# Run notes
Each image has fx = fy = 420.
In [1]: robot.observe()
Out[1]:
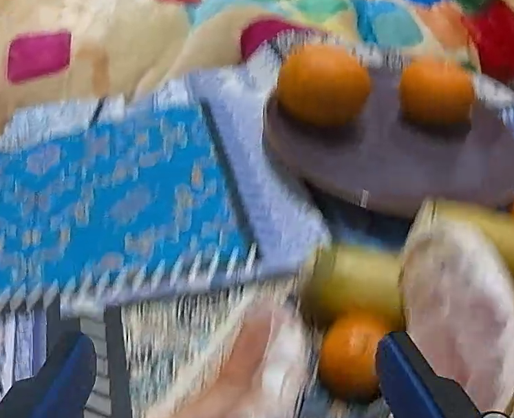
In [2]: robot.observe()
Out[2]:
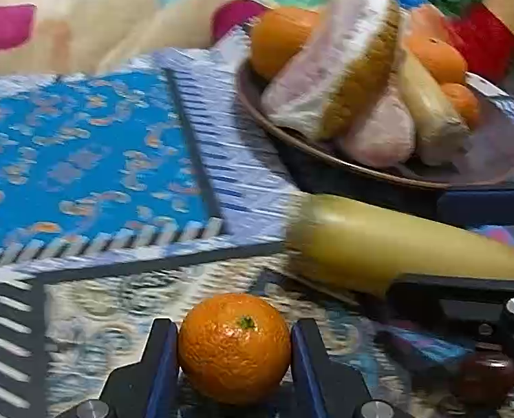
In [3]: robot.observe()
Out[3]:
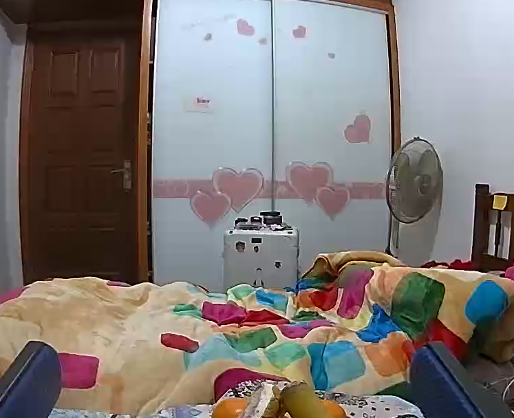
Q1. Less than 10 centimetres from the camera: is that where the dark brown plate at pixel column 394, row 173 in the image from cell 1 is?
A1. No.

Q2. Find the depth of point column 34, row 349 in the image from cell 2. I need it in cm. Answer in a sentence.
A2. Judging by eye, point column 34, row 349 in the image from cell 2 is 13.0 centimetres from the camera.

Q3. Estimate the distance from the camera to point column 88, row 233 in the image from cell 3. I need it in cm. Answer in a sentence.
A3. Relative to the camera, point column 88, row 233 in the image from cell 3 sits at a depth of 274.2 centimetres.

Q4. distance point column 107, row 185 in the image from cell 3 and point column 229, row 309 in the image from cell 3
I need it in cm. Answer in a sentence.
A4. The vector from point column 107, row 185 in the image from cell 3 to point column 229, row 309 in the image from cell 3 has a length of 185.4 centimetres.

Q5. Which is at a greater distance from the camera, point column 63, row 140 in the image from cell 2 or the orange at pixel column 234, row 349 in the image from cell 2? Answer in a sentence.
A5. Between point column 63, row 140 in the image from cell 2 and the orange at pixel column 234, row 349 in the image from cell 2, the greater distance from the camera belongs to point column 63, row 140 in the image from cell 2.

